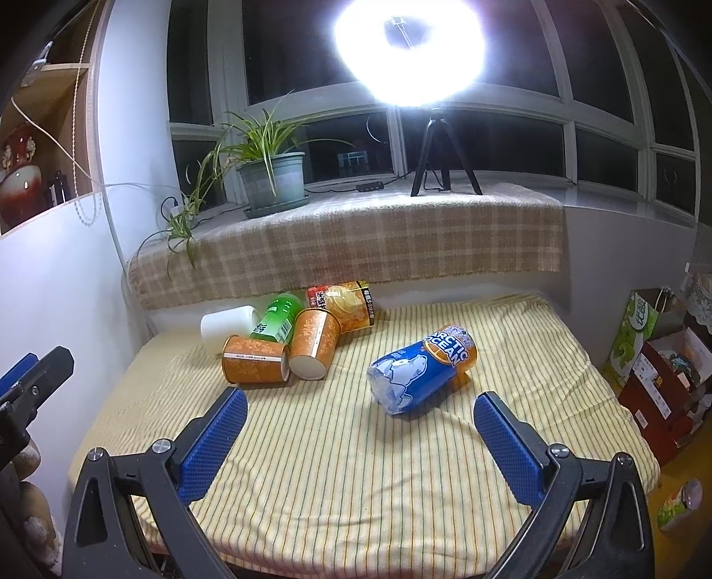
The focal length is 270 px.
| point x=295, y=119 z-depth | 38 inches. |
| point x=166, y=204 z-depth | 24 inches. |
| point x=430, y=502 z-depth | 8 inches. |
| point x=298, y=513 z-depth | 8 inches. |
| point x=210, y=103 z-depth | 33 inches. |
